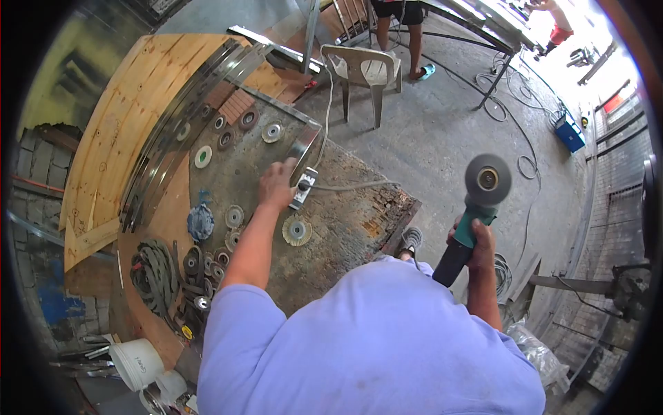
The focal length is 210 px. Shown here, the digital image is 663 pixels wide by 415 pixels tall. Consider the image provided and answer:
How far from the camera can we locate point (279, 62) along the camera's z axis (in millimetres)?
1327

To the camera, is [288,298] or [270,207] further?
[288,298]

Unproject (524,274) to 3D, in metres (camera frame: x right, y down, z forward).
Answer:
(1.454, 0.490, 1.098)

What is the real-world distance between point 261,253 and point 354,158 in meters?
0.397

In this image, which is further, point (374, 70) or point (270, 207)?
point (374, 70)

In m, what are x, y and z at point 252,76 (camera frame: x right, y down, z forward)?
(-0.606, -0.978, 1.235)

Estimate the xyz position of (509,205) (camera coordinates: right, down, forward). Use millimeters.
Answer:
(1293, -43, 1201)

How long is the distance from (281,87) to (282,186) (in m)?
1.295

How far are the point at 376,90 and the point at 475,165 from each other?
3.289ft

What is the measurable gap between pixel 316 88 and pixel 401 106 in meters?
0.696

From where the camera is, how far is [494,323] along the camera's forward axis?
1.008 ft

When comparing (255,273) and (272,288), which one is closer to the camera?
(255,273)

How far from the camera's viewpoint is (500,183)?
0.904ft

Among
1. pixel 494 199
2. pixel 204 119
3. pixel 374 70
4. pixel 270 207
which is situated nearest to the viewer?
pixel 494 199

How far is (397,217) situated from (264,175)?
39.3cm

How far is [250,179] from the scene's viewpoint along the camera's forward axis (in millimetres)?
689

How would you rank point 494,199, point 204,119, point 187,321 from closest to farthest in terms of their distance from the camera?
point 494,199 → point 187,321 → point 204,119

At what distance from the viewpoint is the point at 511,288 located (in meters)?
1.114

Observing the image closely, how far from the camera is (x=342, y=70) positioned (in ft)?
3.534

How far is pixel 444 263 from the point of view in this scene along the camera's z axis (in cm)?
37.2

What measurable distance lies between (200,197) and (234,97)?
0.447 m

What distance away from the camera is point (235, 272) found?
13.20 inches

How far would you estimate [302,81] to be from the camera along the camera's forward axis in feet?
4.927
